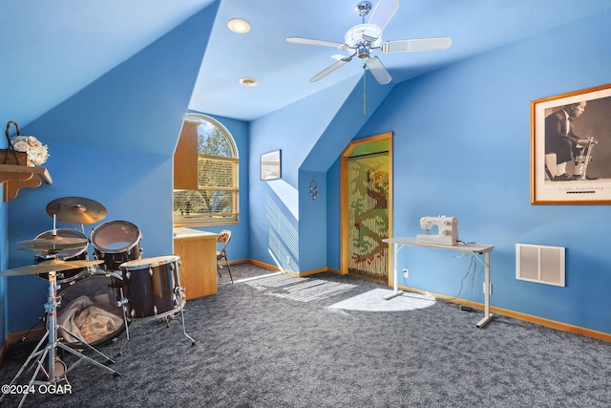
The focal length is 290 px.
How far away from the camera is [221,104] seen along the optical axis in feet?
15.9

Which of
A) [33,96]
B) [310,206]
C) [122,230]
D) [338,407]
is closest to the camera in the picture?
[338,407]

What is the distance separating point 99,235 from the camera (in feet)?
8.48

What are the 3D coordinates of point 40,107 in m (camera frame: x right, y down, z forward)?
(-2.15, -0.78, 2.36)

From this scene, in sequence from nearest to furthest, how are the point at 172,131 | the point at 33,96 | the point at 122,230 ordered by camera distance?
the point at 33,96 → the point at 122,230 → the point at 172,131

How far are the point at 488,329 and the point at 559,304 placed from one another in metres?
0.72

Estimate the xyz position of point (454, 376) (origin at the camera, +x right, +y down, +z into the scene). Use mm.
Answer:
(1035, 1197, 2010)

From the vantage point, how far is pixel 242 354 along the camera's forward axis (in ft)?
7.59

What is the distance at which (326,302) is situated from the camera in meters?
3.54

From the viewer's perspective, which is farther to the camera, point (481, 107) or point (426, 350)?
point (481, 107)

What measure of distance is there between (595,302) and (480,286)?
923mm

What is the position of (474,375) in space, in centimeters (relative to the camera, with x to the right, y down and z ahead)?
(119, 120, 203)

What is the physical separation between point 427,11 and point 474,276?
2.77 metres

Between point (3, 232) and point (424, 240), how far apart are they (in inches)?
157

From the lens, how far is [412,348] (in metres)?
2.40

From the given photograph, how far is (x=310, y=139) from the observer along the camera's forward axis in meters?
4.49

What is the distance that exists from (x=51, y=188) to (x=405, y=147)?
405 cm

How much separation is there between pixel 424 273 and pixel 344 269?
1.47 m

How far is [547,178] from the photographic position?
284 cm

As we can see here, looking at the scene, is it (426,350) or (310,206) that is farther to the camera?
(310,206)

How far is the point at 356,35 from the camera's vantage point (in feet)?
7.18

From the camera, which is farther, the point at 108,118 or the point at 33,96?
the point at 108,118

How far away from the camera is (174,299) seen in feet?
7.63
